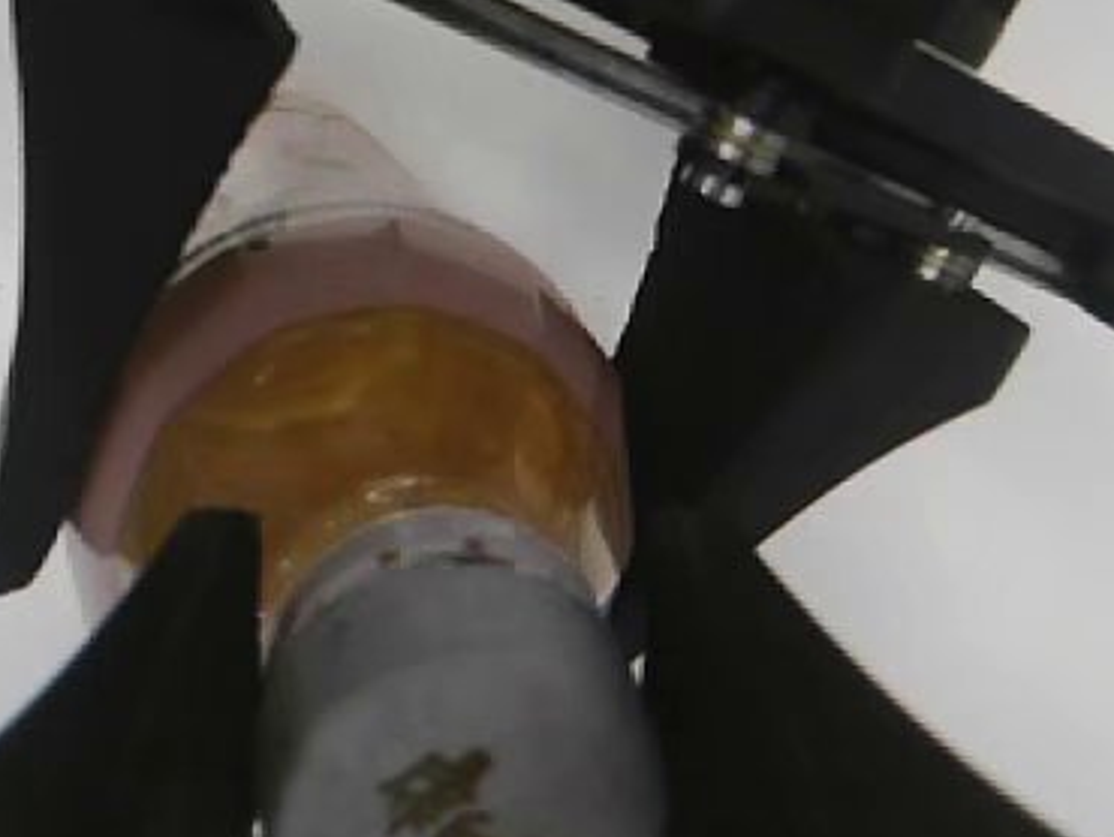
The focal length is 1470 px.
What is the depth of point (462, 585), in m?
0.108
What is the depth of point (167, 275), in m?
0.138
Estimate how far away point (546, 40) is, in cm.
15.5
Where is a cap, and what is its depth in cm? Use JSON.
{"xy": [456, 745], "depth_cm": 10.3}
